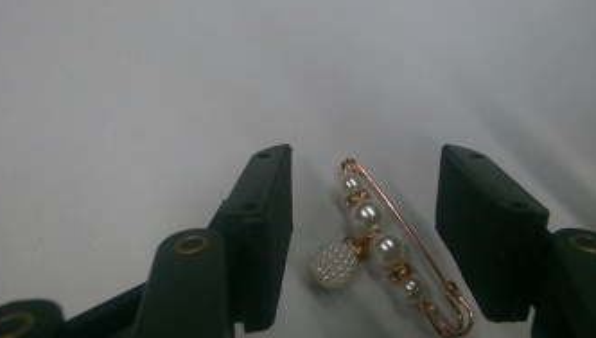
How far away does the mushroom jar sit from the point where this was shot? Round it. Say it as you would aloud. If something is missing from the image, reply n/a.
n/a
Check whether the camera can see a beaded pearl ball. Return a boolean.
true
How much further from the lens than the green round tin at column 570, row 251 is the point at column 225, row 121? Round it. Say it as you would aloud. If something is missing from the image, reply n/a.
n/a
